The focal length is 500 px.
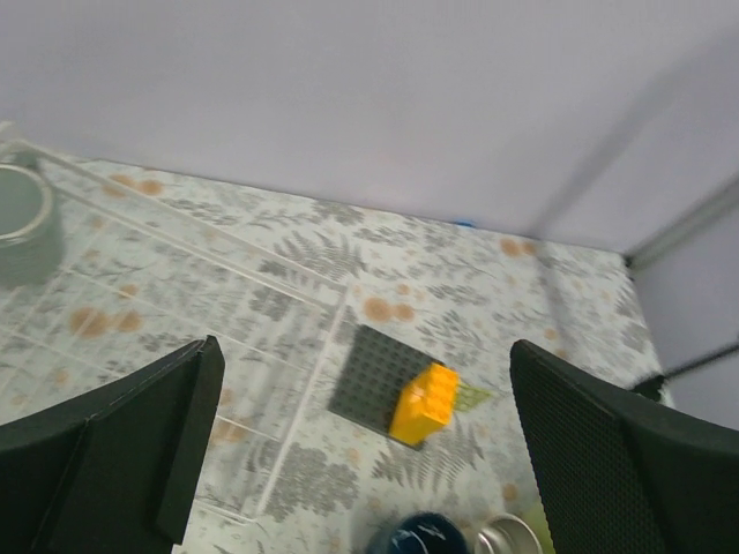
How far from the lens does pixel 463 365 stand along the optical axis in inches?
27.61

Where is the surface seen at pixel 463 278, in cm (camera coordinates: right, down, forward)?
(14.9, 0.3, 78.5)

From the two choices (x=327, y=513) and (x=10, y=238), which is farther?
(x=327, y=513)

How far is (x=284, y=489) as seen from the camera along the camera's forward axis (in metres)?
0.541

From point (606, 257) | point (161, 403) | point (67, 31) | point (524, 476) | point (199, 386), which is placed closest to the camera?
point (161, 403)

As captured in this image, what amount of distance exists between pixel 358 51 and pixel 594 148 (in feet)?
1.240

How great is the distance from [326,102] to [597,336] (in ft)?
1.869

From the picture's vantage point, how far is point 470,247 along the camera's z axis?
2.704 feet

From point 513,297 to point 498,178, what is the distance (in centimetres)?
19.1

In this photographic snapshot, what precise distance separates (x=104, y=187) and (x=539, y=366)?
0.678m

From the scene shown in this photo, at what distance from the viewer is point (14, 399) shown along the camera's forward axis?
0.499m

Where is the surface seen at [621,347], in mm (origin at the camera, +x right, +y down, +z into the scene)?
(420, 118, 820)

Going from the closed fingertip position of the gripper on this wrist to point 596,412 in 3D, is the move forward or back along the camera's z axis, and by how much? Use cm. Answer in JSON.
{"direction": "back", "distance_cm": 5.8}

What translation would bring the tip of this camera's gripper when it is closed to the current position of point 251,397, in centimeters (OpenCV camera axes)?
(-13.7, 12.1, 43.1)

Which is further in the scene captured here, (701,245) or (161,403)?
(701,245)

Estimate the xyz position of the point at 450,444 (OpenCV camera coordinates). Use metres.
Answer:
(0.104, 0.215, 0.633)

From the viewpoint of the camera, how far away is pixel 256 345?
0.615 m

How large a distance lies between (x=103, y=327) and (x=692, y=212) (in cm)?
92.8

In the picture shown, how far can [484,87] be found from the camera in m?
0.615

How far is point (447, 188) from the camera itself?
0.774 metres

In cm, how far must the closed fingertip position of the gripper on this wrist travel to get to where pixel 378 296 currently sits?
56.5

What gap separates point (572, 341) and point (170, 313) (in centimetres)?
60.0

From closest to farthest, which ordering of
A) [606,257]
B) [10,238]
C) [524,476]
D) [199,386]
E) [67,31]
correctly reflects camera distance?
[199,386] → [10,238] → [67,31] → [524,476] → [606,257]

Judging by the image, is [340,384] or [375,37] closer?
[375,37]

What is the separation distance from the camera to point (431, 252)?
0.788 metres

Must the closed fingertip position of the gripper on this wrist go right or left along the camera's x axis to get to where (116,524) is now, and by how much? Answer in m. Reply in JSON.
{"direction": "left", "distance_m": 0.043}

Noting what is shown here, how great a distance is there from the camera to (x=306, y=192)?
761 millimetres
